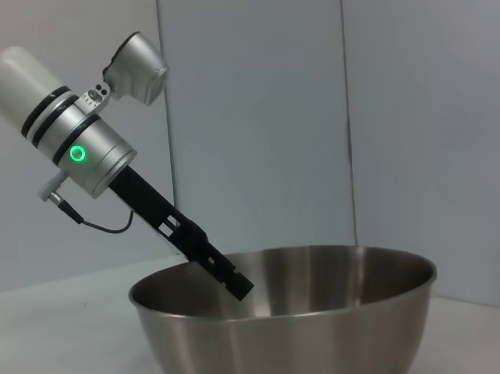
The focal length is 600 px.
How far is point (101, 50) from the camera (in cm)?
95.8
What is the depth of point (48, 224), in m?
0.931
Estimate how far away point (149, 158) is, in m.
1.025
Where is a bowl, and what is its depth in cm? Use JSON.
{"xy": [316, 348], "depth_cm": 35.2}
